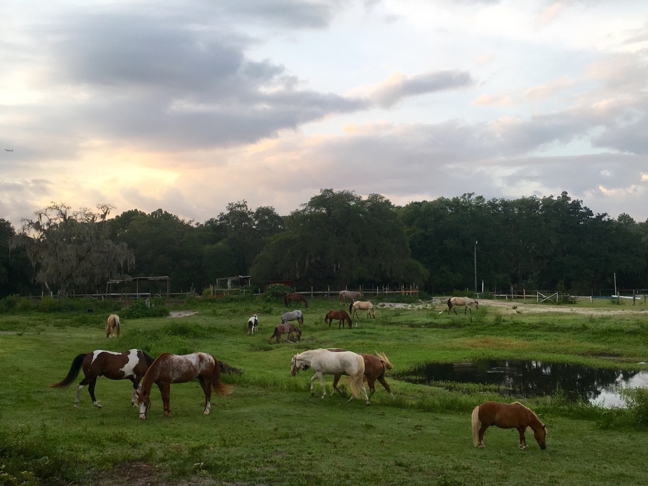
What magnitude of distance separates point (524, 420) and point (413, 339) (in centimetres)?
1764

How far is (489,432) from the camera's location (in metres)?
11.7

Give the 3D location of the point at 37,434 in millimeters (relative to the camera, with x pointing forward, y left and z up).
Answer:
(10172, 5113, -3421)

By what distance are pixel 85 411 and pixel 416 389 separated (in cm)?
895

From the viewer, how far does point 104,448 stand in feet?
31.2

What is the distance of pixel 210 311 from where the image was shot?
140ft

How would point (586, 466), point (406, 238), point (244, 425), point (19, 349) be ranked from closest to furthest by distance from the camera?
point (586, 466) → point (244, 425) → point (19, 349) → point (406, 238)

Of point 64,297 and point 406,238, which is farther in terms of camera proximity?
point 406,238

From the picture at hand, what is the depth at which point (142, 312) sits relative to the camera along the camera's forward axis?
131 feet

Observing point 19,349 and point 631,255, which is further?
point 631,255

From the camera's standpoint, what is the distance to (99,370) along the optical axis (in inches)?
520

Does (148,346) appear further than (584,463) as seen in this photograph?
Yes

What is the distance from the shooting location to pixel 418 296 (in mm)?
57906

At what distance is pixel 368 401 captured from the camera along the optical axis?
46.2 feet

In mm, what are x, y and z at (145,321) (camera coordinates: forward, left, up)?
(36750, 11498, -5034)

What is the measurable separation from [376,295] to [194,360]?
45.0 meters

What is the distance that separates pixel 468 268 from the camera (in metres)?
76.1

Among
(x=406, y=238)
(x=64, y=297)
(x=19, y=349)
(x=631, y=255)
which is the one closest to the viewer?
(x=19, y=349)

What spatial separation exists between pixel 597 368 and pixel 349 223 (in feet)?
133

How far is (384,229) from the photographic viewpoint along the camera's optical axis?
60.9 m

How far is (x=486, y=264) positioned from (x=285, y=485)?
7290cm

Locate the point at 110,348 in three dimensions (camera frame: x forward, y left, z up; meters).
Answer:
(22.17, 8.28, -4.10)

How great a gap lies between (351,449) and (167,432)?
11.9ft
